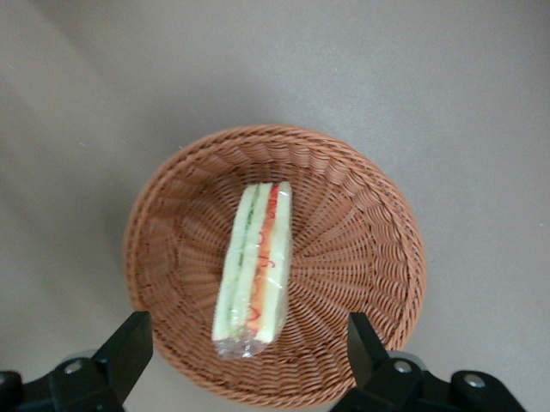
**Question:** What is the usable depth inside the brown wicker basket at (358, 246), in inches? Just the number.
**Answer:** 1.7

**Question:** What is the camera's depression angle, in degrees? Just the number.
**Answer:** 77

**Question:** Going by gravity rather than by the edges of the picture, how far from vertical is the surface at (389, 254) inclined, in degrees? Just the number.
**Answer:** 30

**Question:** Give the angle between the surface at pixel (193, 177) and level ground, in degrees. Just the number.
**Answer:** 55

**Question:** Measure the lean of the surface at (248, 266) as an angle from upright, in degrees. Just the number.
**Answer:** 45

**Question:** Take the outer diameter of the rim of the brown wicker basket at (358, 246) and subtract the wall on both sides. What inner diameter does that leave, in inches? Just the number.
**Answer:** 10.9

